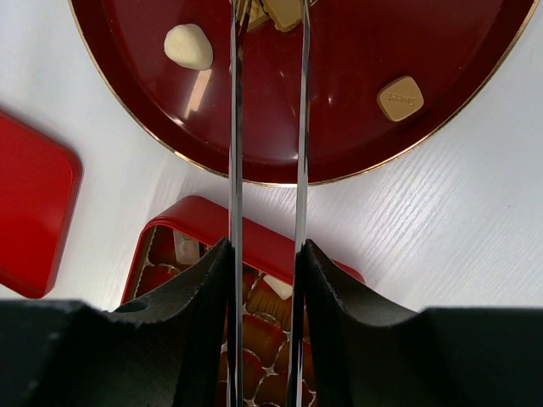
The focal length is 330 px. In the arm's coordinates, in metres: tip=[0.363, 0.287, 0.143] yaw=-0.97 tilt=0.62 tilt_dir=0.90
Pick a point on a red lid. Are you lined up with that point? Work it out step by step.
Red lid: at (40, 171)
Where the gripper would land if lowered straight down: (296, 189)
Offset right in the image ≈ -0.244 m
Offset up in the image ≈ -0.001 m
Image right, in the arm's axes = (cos(yaw), sin(yaw)) = (cos(-0.97), sin(-0.97)) = (0.565, -0.825)
Image up, in the arm's axes = (-sin(yaw), cos(yaw)) = (0.825, 0.565)
Move = offset right * image right + offset up * image up = -0.244 * (0.565, -0.825) + (-0.001) * (0.825, 0.565) = (-0.139, 0.201) m
Goal = tip + move = (0.363, 0.287) + (-0.139, 0.201) = (0.224, 0.488) m
Distance to move = sqrt((-0.139)^2 + 0.201^2) = 0.244 m
Lined up (within 0.02 m)? 0.244 >= 0.02, so no
